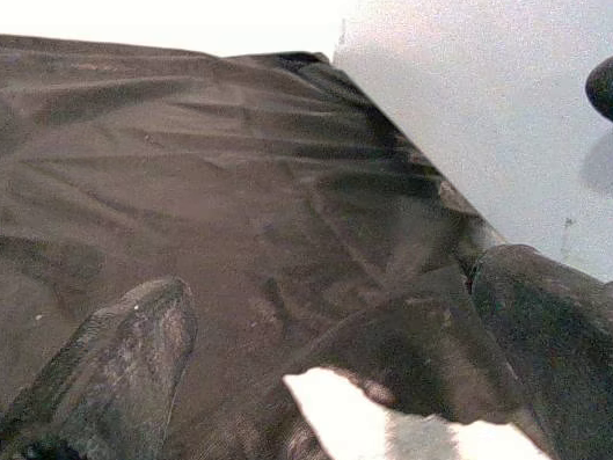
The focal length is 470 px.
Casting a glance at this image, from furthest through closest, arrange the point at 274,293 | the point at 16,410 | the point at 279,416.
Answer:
1. the point at 274,293
2. the point at 279,416
3. the point at 16,410

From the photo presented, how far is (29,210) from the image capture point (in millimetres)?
210

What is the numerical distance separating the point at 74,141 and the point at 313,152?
15.1cm

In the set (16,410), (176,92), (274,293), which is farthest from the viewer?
(176,92)

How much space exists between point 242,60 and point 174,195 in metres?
0.265

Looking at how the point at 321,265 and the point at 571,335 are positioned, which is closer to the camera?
the point at 571,335

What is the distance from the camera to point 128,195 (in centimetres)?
23.4

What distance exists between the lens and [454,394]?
0.152m

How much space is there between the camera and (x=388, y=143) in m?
0.345

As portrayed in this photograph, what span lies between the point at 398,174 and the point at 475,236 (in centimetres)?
7.5

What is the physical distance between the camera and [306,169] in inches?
11.57

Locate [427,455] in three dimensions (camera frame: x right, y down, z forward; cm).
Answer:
(3.5, 6.6, 13.5)

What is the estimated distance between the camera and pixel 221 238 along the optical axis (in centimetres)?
21.5

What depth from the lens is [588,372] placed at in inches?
2.65

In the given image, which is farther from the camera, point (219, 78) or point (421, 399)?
point (219, 78)

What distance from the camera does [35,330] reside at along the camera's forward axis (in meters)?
0.154

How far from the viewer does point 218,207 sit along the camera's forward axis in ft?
0.783

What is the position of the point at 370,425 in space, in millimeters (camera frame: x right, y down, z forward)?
(19, 59, 139)

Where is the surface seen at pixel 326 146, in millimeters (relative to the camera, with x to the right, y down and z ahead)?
(14, -59, 332)

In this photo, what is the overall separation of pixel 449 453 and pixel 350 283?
0.273ft

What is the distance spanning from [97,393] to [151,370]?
0.016m

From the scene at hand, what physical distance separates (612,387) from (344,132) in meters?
0.306

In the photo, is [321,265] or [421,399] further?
[321,265]
